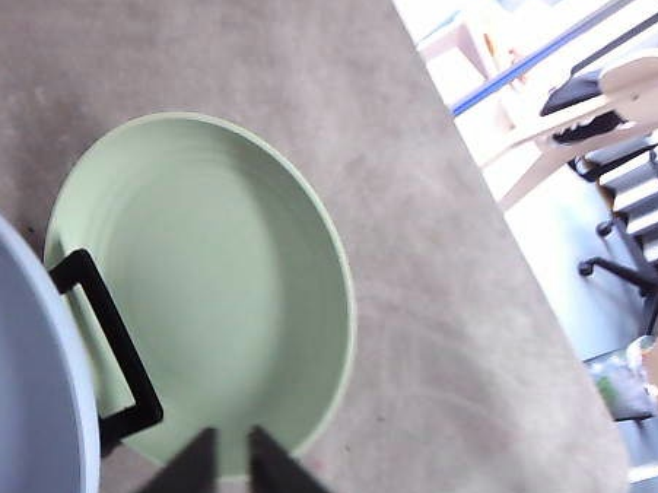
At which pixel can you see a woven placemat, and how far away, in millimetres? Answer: Not found
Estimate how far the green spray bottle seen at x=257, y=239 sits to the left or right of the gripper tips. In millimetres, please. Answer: No green spray bottle in view
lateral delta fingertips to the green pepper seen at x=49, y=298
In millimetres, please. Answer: Green pepper not found
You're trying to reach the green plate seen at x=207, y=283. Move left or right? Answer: left
